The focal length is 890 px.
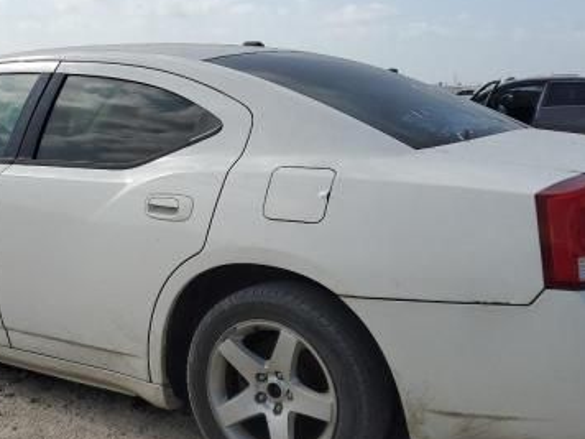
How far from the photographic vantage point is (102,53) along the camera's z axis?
3.62 m

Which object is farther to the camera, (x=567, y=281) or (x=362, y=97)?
(x=362, y=97)

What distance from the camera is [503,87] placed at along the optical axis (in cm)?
1334

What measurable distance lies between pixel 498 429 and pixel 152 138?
5.17 ft

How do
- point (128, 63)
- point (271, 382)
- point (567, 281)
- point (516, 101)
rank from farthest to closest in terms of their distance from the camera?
point (516, 101), point (128, 63), point (271, 382), point (567, 281)

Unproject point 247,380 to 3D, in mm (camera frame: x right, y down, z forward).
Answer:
(-153, 546, 2983)

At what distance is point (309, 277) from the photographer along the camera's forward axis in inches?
108

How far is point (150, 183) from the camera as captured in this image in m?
3.13

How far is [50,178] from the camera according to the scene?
3.40m

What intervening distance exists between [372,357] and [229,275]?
59 cm

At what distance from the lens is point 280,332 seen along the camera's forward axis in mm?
2869

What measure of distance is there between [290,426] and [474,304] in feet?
2.53

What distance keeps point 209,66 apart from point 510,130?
120 cm

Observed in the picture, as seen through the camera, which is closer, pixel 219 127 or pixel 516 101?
pixel 219 127

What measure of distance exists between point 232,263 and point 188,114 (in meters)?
0.63

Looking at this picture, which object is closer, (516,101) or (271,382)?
(271,382)

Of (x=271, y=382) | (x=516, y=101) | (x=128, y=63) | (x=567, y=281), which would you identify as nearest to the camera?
(x=567, y=281)

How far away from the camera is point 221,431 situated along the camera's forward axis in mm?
3059

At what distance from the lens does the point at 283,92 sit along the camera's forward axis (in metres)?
3.12

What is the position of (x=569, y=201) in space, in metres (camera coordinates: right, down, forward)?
(0.75, -0.05, 2.49)

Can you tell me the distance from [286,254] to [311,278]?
0.36 feet

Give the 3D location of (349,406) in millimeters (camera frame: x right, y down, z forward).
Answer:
(176, 582, 2755)

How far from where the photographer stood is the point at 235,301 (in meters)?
2.92
